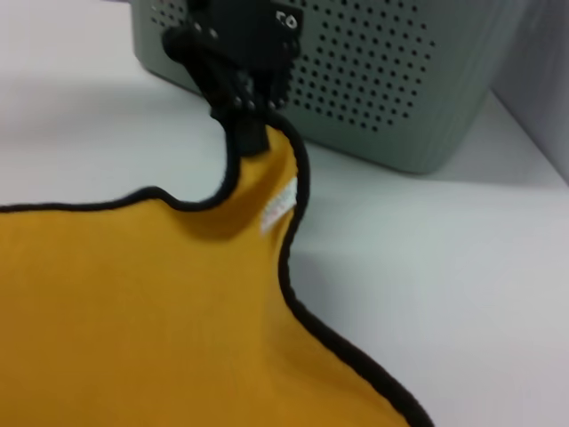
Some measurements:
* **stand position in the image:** Not found
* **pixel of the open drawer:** No open drawer in this image
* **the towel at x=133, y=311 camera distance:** 0.30 m
